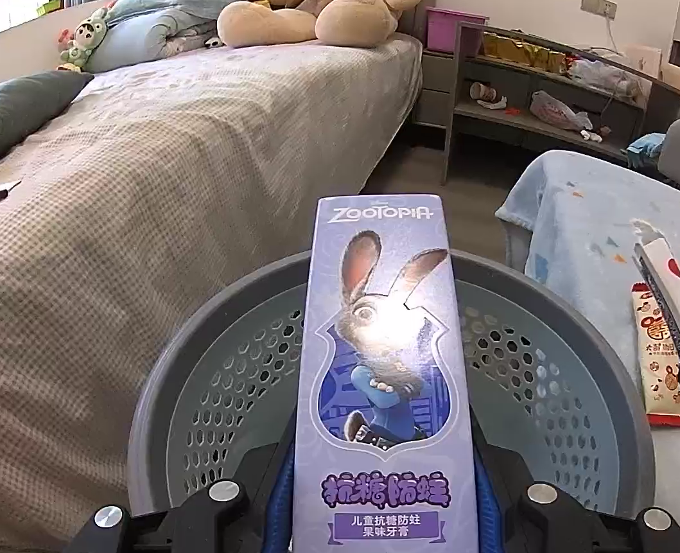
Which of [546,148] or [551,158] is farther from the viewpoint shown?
[546,148]

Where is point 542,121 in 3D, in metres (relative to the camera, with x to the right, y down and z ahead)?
(0.694, -0.574, 1.195)

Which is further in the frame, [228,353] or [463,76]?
[463,76]

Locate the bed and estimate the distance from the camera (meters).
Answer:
(123, 196), 0.337 meters

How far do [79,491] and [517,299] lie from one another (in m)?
0.416

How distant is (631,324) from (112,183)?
468mm

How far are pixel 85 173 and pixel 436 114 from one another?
1460 millimetres

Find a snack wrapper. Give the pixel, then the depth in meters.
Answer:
(653,364), 0.191 meters

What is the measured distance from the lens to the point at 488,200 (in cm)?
129.6

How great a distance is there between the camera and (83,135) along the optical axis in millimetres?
392

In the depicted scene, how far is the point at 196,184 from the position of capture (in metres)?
0.429

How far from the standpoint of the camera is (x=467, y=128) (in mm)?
1483

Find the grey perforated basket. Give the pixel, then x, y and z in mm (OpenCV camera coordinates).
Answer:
(225, 377), at (-74, 63, 239)

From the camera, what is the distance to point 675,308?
0.361 feet

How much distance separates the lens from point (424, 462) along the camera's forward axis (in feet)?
0.271

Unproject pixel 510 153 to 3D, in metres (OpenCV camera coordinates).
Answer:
(0.725, -0.562, 1.564)

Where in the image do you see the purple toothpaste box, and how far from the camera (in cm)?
(386, 434), 8.8 cm

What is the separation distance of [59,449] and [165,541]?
313 mm

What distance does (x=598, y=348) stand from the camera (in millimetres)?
186

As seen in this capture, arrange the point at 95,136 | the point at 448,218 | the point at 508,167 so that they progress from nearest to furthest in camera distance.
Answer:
the point at 95,136 < the point at 448,218 < the point at 508,167

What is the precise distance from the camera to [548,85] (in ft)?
4.226
